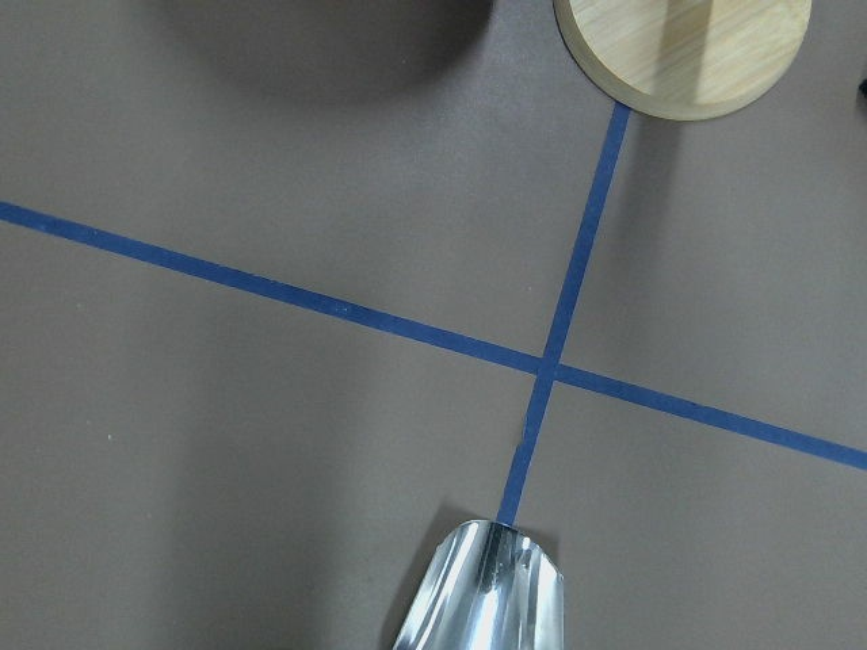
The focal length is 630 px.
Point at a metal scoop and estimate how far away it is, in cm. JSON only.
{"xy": [489, 595], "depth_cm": 32.9}
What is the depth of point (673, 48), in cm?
35.2
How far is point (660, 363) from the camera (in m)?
0.357
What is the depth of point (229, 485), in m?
0.341
